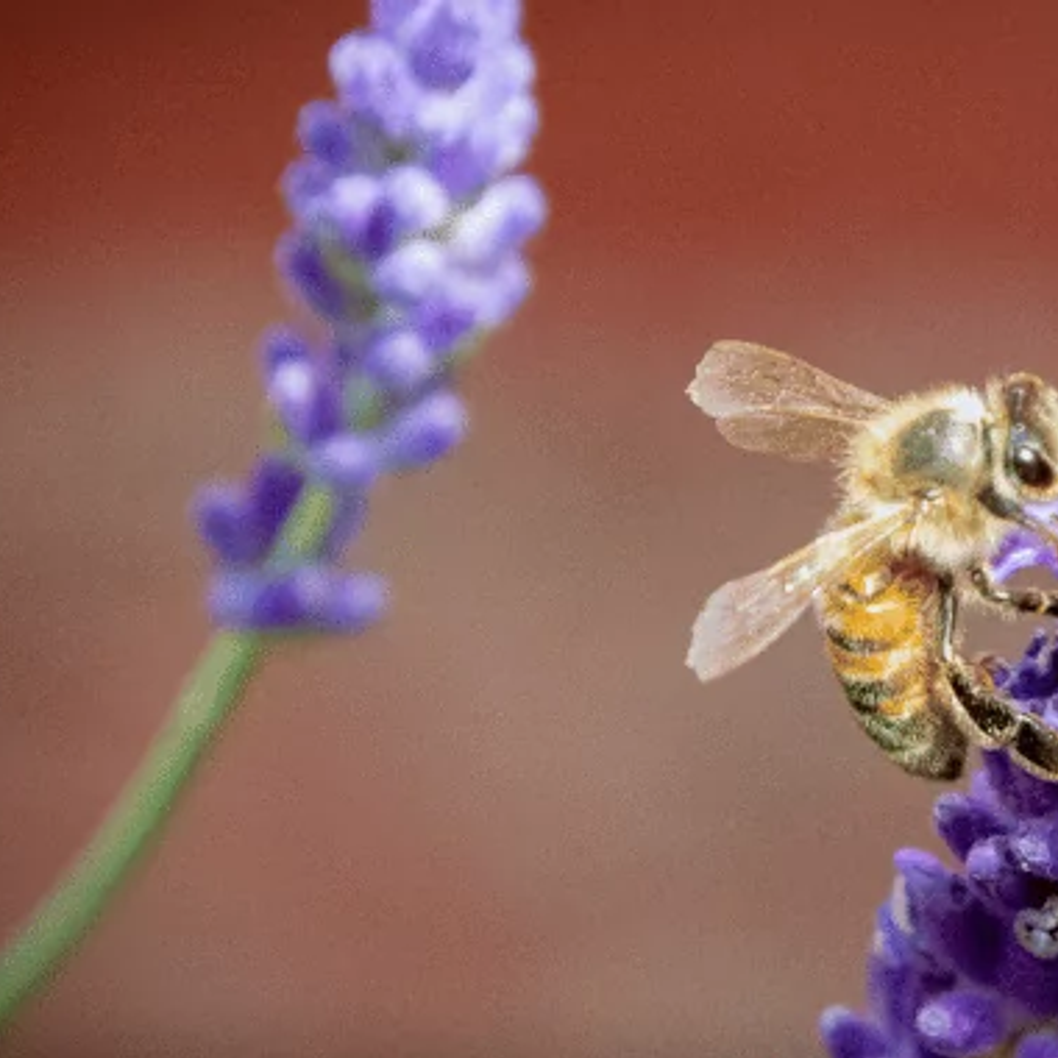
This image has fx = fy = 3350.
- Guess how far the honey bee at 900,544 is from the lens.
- 4.4 in
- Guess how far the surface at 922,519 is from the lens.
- 4.4 in
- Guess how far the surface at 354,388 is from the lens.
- 4.5 in
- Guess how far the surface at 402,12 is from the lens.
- 4.3 in
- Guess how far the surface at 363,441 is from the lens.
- 4.4 in
